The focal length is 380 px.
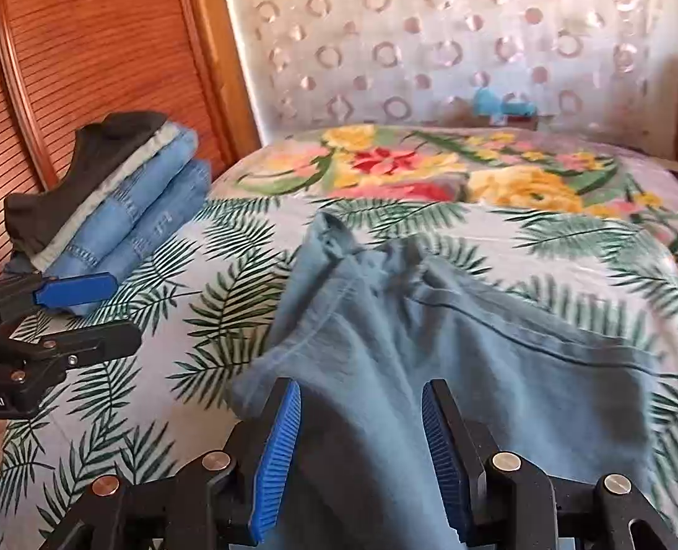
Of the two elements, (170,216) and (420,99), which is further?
(420,99)

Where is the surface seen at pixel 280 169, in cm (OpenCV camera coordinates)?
(-18.3, -32.4, 115.1)

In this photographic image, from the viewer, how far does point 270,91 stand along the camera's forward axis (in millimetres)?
2122

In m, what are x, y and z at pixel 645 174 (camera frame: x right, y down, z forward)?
(0.917, -0.321, 0.864)

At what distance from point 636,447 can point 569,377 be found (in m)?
0.059

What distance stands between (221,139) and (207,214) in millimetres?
1012

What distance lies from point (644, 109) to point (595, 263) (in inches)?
74.01

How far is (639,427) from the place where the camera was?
144 millimetres

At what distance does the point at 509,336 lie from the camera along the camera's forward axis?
0.213m

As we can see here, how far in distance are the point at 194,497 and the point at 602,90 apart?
82.08 inches

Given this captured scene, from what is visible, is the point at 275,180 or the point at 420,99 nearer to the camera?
the point at 275,180

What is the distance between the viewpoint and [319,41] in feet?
6.001

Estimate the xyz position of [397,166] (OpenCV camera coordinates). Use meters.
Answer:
(0.169, -0.321, 1.102)

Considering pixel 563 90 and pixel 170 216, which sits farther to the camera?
pixel 563 90

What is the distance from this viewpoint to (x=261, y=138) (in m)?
2.335

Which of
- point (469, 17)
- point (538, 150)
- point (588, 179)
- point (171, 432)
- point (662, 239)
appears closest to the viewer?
point (171, 432)

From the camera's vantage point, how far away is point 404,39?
1683 millimetres

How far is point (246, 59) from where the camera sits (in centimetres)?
203.1

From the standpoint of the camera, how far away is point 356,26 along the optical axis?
5.628 feet

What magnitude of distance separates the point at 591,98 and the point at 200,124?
5.738ft

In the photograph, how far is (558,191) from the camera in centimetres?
85.2

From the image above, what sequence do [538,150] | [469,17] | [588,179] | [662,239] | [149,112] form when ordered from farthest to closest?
[469,17], [538,150], [588,179], [662,239], [149,112]

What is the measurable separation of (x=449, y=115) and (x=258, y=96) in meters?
1.152
